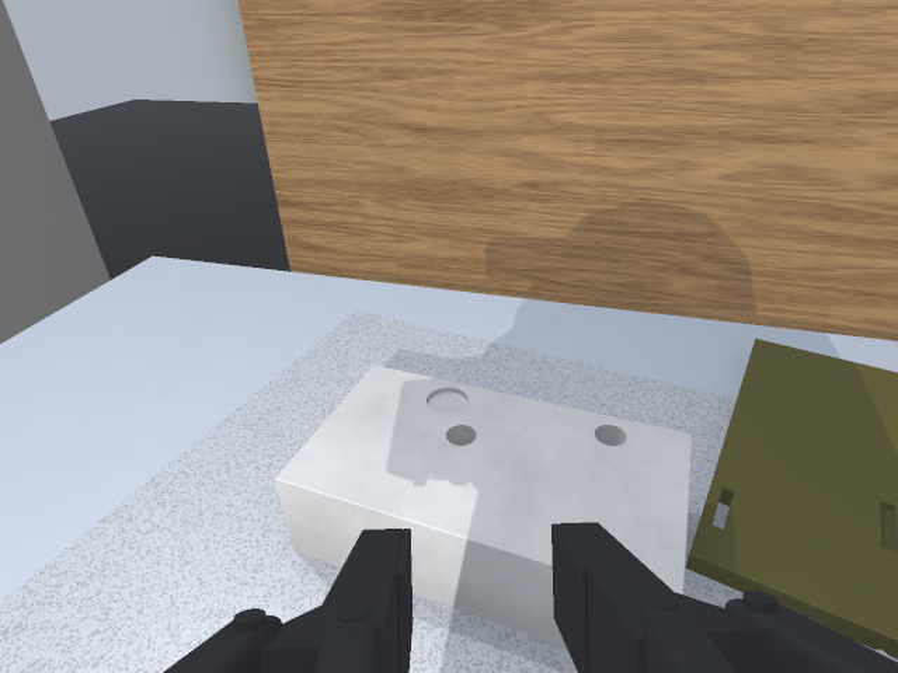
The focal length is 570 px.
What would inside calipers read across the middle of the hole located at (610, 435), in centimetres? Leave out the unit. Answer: 1.5
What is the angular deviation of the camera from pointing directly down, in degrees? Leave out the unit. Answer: 58
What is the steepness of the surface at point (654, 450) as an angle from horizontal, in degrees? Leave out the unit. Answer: 0
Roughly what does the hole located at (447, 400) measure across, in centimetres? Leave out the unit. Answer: 2.2
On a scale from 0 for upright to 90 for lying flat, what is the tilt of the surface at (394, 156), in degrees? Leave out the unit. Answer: 0
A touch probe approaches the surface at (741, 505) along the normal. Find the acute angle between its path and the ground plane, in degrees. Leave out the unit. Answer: 90
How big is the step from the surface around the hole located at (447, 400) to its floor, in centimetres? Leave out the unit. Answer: 0.3
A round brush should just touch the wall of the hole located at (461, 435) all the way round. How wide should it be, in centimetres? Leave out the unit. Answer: 1.5
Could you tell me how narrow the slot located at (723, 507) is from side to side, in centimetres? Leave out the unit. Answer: 0.6
